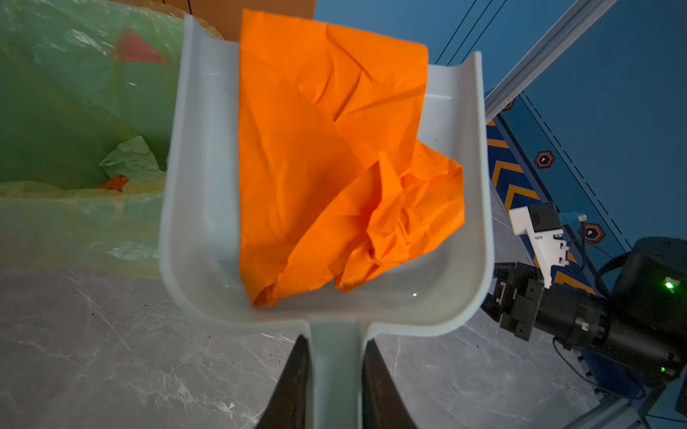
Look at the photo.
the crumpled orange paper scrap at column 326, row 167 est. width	0.090 m
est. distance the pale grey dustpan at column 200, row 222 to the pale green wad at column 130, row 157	0.388 m
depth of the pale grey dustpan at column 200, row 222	0.103 m
